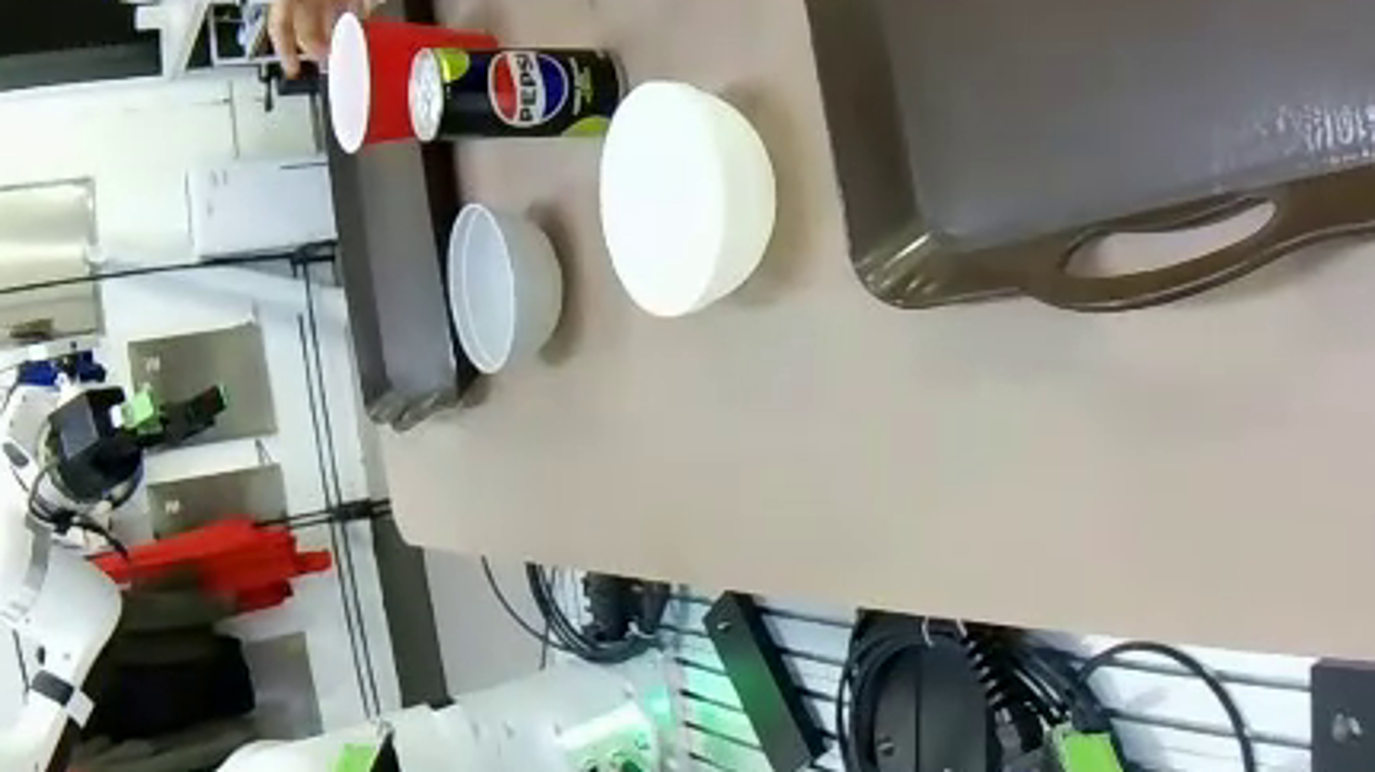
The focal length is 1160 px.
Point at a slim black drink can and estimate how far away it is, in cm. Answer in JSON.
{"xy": [473, 94], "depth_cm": 59.7}
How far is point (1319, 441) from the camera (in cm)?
32.7
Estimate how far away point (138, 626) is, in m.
3.440
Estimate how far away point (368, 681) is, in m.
4.065
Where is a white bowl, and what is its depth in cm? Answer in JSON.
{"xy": [684, 196], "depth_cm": 54.8}
